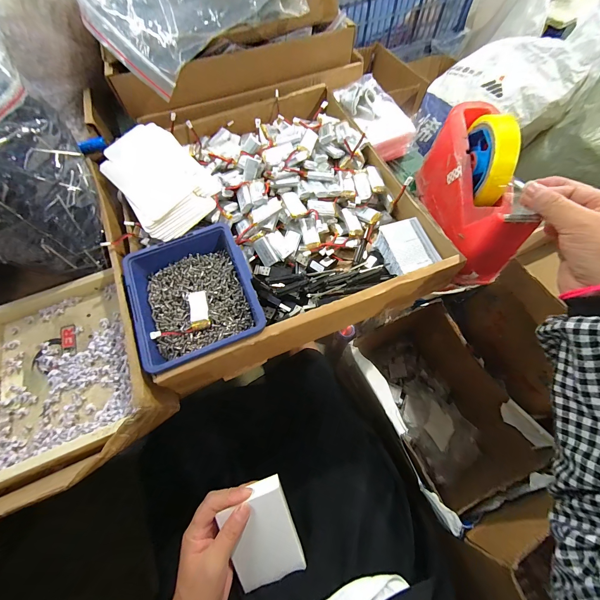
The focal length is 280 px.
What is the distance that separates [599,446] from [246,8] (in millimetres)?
581

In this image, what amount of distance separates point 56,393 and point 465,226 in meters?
0.481

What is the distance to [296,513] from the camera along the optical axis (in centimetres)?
37.0

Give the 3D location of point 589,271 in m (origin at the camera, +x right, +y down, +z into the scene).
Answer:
(0.223, -0.022, 0.218)

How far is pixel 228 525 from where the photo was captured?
11.27 inches

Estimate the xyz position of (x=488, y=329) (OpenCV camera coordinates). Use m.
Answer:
(0.470, 0.072, 0.705)

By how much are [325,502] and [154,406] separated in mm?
269

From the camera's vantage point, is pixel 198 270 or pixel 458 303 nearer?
pixel 198 270

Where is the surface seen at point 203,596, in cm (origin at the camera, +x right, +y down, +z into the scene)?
(-8.8, 26.9, 25.9)

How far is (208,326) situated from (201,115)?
33.4 cm

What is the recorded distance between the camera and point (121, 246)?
339mm

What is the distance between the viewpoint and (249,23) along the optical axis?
0.379 m

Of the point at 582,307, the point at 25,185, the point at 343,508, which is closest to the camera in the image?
the point at 582,307

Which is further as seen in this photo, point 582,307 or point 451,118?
point 451,118

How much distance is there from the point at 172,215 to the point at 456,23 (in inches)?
63.99

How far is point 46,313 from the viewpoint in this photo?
13.66 inches

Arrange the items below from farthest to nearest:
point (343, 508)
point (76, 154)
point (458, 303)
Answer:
point (458, 303) > point (343, 508) > point (76, 154)

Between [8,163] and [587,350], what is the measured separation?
20.46 inches

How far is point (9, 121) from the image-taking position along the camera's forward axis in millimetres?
264

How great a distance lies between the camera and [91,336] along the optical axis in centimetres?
33.4

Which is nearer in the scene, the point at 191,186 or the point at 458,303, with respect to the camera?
the point at 191,186

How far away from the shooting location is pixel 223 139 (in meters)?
0.425

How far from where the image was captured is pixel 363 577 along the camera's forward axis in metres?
0.298
